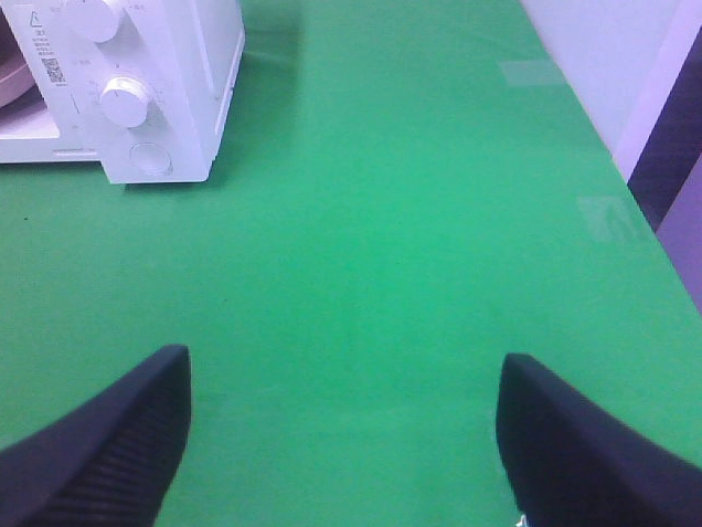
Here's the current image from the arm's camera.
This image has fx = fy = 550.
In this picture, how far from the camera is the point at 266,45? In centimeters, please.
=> around 69 cm
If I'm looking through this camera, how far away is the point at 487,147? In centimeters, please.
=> around 55 cm
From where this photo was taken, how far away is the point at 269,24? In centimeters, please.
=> around 72 cm
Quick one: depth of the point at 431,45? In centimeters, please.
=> around 68 cm
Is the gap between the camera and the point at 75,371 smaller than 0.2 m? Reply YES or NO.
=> NO
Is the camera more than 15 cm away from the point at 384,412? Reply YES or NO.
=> YES
